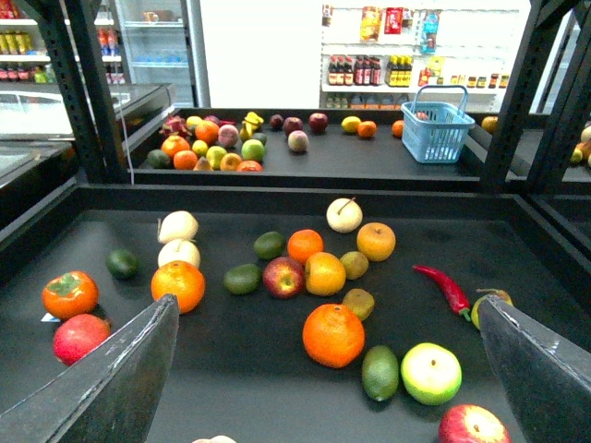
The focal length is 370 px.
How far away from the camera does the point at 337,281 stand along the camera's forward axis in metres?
0.71

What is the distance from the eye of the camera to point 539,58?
2.708ft

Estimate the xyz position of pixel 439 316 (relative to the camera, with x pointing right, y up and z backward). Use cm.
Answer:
(27.0, -16.9, -68.7)

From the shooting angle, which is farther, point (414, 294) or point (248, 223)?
point (248, 223)

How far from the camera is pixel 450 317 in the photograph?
68.2 centimetres

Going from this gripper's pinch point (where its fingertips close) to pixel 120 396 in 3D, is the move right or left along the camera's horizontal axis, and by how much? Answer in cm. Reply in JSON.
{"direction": "left", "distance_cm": 4.2}

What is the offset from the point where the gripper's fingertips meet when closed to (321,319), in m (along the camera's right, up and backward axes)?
(0.034, -0.125, -0.480)

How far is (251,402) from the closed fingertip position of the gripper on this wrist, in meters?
0.51

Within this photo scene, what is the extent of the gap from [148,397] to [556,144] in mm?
1149

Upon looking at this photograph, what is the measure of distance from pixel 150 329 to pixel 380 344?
60.3cm

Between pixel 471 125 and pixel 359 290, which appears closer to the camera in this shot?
pixel 359 290

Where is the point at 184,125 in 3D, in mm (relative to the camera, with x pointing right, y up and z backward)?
(-432, 394, -1431)

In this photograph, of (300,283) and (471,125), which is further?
(471,125)

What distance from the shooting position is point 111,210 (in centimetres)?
100.5

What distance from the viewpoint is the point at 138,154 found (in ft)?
4.13

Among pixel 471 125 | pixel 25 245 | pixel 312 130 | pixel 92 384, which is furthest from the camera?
pixel 312 130

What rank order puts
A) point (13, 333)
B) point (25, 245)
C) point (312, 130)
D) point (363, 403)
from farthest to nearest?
point (312, 130)
point (25, 245)
point (13, 333)
point (363, 403)

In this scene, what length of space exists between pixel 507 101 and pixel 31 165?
122.0cm

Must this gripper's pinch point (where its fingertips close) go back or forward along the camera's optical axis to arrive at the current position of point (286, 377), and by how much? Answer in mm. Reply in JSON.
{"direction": "forward", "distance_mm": 474}

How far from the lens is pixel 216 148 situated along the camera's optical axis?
1.26 meters

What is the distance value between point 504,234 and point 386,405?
0.61 metres

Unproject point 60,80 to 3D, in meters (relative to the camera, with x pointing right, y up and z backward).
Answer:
(-0.546, 0.339, -0.849)

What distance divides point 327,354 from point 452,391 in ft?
0.60

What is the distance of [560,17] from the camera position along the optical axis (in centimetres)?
73.8

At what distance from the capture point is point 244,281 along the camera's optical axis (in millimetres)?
709

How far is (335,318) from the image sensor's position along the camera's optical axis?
575 millimetres

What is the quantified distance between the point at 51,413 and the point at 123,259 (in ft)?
2.46
